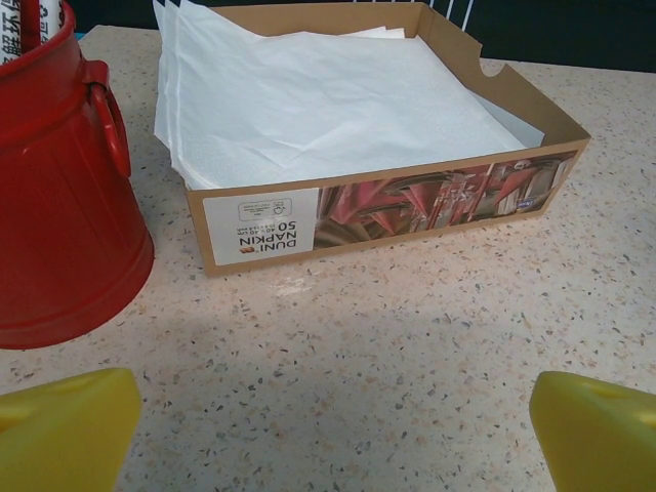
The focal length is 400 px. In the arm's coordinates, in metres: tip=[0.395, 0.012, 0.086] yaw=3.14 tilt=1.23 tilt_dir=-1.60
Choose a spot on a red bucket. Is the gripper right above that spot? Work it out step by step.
Red bucket: pixel (51, 204)
Going straight down, the gripper lands at: (317, 476)
Error right in the picture: about -0.097 m
Error up in the picture: about 0.065 m
Picture right, in the arm's axes = (cos(yaw), sin(yaw)) = (cos(3.14), sin(3.14)) = (-1.000, 0.002)
Picture up, in the arm's axes = (-sin(yaw), cos(yaw)) = (-0.002, -1.000)
Move = error right * picture right + error up * picture up = -0.097 * (-1.000, 0.002) + 0.065 * (-0.002, -1.000) = (0.097, -0.065) m
Target = tip + move = (0.395, 0.012) + (0.097, -0.065) = (0.492, -0.053) m
Distance to move = sqrt(0.097^2 + (-0.065)^2) = 0.117 m
Lined up (within 0.02 m)? 0.117 >= 0.02, so no
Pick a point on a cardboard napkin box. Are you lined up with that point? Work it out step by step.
Cardboard napkin box: pixel (379, 204)
Going straight down, the gripper lands at: (317, 476)
Error right in the picture: about 0.026 m
Error up in the picture: about 0.112 m
Picture right, in the arm's axes = (cos(yaw), sin(yaw)) = (cos(3.14), sin(3.14)) = (-1.000, 0.002)
Picture up, in the arm's axes = (-sin(yaw), cos(yaw)) = (-0.002, -1.000)
Move = error right * picture right + error up * picture up = 0.026 * (-1.000, 0.002) + 0.112 * (-0.002, -1.000) = (-0.026, -0.112) m
Target = tip + move = (0.395, 0.012) + (-0.026, -0.112) = (0.369, -0.100) m
Distance to move = sqrt((-0.026)^2 + (-0.112)^2) = 0.115 m
Lined up (within 0.02 m)? 0.115 >= 0.02, so no
